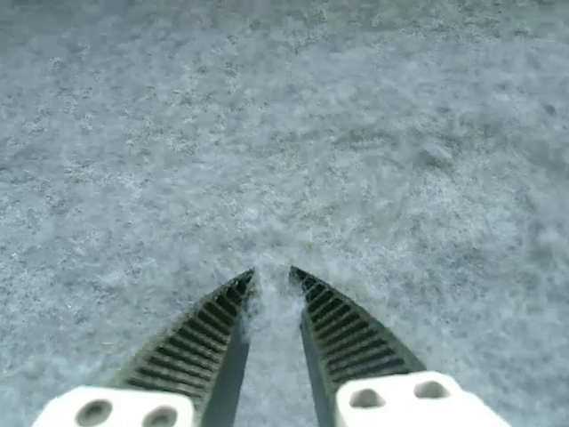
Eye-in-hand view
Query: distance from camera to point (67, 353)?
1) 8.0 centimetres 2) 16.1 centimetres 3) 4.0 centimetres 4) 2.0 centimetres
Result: 2
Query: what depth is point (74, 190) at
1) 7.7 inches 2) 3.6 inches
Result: 1
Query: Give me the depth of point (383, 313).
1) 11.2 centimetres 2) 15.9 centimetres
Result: 2
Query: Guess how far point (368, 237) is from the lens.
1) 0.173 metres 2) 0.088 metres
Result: 1
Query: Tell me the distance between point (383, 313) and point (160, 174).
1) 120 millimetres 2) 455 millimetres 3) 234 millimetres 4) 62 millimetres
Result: 1
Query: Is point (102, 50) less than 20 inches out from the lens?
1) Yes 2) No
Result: 1
